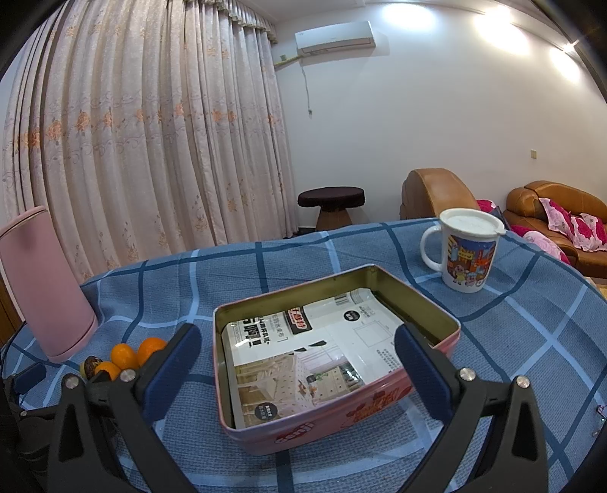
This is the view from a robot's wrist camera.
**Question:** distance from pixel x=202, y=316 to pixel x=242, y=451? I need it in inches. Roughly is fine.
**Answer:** 8 inches

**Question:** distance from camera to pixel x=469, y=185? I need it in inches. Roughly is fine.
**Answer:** 72 inches

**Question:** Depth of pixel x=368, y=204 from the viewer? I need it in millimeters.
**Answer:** 2408 millimeters

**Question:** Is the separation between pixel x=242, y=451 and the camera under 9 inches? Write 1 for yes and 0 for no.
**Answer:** 1

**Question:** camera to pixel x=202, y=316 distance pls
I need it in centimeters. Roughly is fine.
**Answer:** 29 centimeters

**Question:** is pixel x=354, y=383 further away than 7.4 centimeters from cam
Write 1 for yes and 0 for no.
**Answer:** 1

